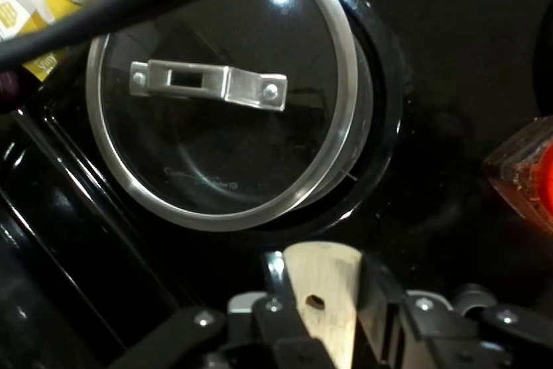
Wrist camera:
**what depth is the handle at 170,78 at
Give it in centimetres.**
About 26.8 centimetres

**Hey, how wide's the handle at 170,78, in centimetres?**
About 1.7 centimetres

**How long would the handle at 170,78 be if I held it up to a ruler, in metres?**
About 0.097 metres

